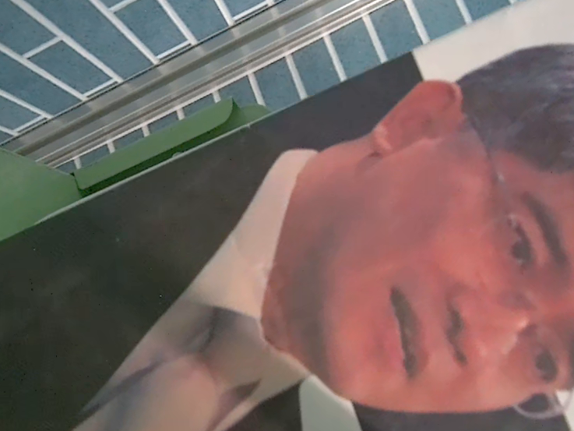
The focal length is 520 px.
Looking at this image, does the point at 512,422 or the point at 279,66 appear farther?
the point at 279,66

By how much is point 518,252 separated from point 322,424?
48 mm

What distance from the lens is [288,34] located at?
489mm

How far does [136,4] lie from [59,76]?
104 millimetres

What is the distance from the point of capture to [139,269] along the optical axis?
0.364 ft

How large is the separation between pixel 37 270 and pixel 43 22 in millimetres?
342

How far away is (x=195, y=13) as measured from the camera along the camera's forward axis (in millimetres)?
457

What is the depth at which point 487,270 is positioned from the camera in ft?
0.327

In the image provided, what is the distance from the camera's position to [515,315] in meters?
0.098

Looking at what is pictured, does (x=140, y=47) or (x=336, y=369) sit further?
(x=140, y=47)

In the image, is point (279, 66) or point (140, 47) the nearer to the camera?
point (140, 47)

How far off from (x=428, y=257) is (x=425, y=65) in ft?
0.126

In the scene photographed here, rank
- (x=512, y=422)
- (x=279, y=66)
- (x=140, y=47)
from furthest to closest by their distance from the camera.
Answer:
(x=279, y=66)
(x=140, y=47)
(x=512, y=422)

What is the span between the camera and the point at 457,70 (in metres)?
0.110

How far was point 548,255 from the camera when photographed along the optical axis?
9.9 centimetres

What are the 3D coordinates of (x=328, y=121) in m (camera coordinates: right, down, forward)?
(0.008, -0.018, 0.112)

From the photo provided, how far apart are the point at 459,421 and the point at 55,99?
48.5 centimetres

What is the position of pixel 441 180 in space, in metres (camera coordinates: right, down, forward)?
(0.030, -0.006, 0.105)

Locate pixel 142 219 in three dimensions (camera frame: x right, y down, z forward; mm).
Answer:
(-32, 1, 113)

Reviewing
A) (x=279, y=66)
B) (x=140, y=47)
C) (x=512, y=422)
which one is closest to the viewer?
(x=512, y=422)

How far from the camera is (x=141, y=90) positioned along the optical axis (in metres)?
0.502

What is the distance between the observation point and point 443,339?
9.8cm

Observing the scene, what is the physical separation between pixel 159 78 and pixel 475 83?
1.422 ft
